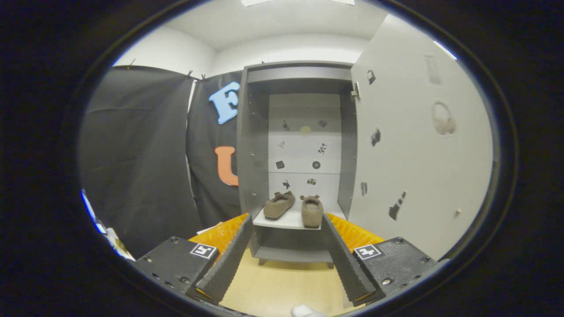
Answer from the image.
farther-by the spot at pixel 280,186 vs the spot at pixel 344,109:
15 centimetres
distance from camera to the spot at pixel 254,136:
51 centimetres
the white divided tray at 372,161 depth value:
white divided tray not visible
camera depth of the shoe cabinet at 253,145:
51 centimetres
